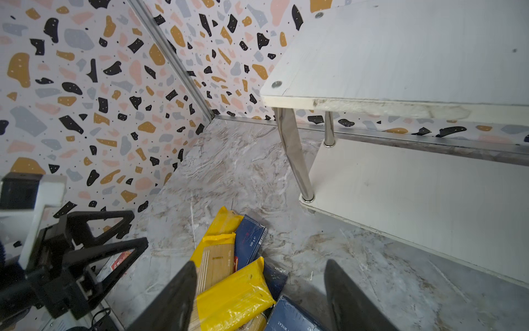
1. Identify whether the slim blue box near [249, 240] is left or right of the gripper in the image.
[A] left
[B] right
A
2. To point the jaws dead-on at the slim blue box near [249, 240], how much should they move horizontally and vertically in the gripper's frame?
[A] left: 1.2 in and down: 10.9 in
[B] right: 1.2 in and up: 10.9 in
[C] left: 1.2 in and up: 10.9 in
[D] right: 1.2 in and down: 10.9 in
A
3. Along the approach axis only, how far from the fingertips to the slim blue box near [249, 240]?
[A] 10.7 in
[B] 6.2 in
A
